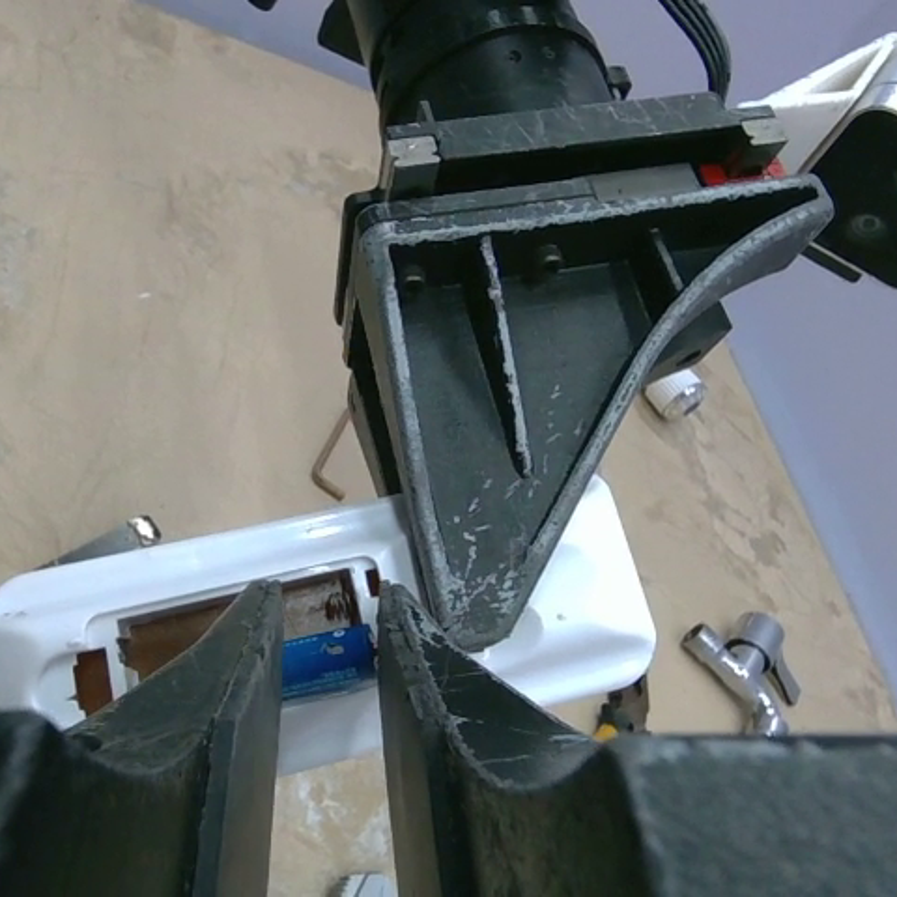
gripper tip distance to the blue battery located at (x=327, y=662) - 11 mm
